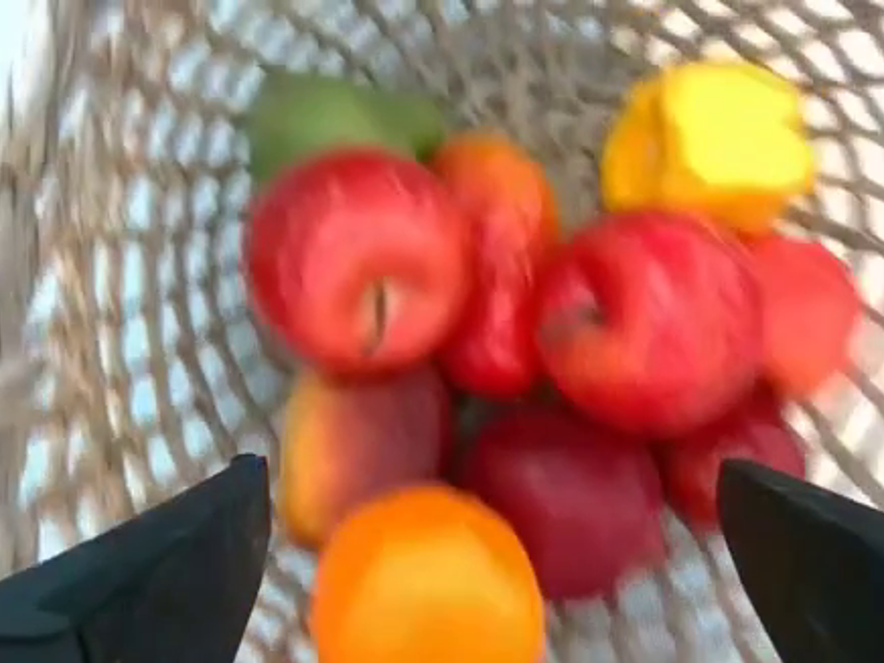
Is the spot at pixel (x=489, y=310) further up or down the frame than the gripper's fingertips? Up
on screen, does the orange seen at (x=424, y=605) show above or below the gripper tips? Below
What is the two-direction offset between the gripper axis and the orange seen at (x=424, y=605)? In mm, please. Left 16 millimetres, down 65 millimetres
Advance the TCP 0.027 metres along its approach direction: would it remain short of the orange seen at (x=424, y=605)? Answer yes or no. Yes
